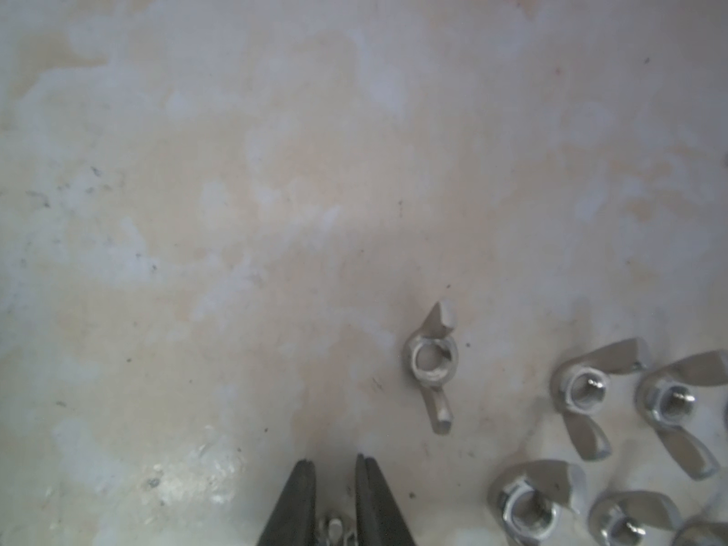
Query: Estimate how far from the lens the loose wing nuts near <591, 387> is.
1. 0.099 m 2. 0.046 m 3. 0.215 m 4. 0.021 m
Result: 1
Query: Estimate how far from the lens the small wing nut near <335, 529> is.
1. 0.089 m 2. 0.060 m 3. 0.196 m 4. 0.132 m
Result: 1
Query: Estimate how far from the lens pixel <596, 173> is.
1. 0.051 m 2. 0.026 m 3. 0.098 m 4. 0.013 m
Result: 3
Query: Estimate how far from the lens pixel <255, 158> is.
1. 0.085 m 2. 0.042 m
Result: 1
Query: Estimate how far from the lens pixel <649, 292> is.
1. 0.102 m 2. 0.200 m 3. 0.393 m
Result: 1
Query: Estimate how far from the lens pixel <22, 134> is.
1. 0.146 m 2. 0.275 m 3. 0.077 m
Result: 3
